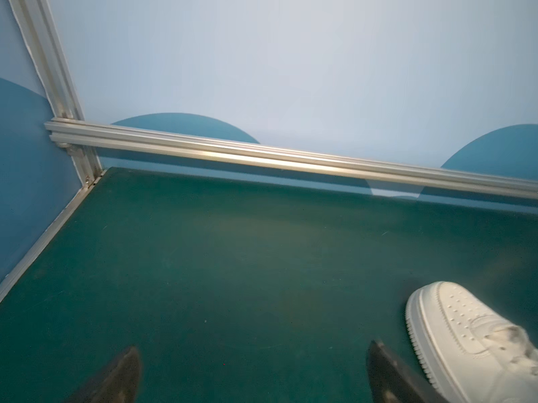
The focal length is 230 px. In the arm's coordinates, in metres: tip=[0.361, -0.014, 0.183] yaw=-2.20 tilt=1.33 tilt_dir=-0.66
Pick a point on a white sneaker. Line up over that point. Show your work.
White sneaker: pixel (482, 363)
Where the gripper would land: below the picture
Error right in the picture: about 0.255 m
Error up in the picture: about 0.046 m
Picture right, in the arm's axes = (cos(yaw), sin(yaw)) = (cos(-2.20), sin(-2.20)) = (-0.589, -0.808)
Picture up, in the arm's axes = (-sin(yaw), cos(yaw)) = (0.808, -0.589)
Move = error right * picture right + error up * picture up = 0.255 * (-0.589, -0.808) + 0.046 * (0.808, -0.589) = (-0.113, -0.233) m
Target = tip + move = (0.361, -0.014) + (-0.113, -0.233) = (0.248, -0.247) m
Distance to move = sqrt((-0.113)^2 + (-0.233)^2) = 0.259 m
Lined up before the move (within 0.02 m)? 0.259 >= 0.02, so no
